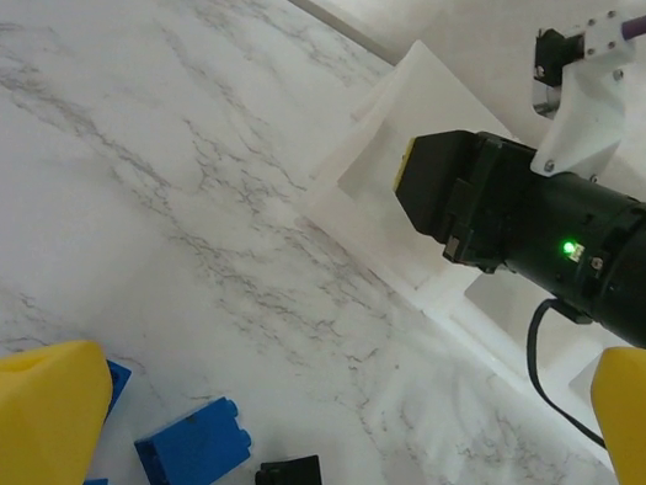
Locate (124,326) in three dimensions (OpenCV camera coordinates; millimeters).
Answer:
(-104, 44, 260)

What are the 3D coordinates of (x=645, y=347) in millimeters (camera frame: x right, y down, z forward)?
(123, 40, 179)

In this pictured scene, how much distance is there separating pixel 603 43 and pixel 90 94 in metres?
0.28

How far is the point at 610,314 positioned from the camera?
7.40 inches

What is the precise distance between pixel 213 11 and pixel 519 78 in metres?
0.34

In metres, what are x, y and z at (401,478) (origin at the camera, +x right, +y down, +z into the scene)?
(0.051, 0.153, 0.317)

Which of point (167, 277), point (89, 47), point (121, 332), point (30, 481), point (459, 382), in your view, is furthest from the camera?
point (459, 382)

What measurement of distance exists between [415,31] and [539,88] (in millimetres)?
288

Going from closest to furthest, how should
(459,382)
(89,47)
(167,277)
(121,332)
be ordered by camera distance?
1. (121,332)
2. (167,277)
3. (89,47)
4. (459,382)

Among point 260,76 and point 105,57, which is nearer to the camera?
point 105,57

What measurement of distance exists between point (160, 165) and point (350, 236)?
0.14m

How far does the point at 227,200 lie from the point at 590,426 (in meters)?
0.35

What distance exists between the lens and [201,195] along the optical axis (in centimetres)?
31.4

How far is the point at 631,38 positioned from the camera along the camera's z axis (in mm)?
202

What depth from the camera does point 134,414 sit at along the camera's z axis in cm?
24.8

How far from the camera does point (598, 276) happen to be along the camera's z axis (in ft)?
0.63

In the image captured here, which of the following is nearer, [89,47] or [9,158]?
[9,158]

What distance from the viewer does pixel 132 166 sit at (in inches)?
11.61

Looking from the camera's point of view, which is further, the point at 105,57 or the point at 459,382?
the point at 459,382

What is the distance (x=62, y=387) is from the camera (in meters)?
0.08

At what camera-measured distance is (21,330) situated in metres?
0.23

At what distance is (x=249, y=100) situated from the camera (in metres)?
0.37

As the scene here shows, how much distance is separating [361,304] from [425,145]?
5.42 inches
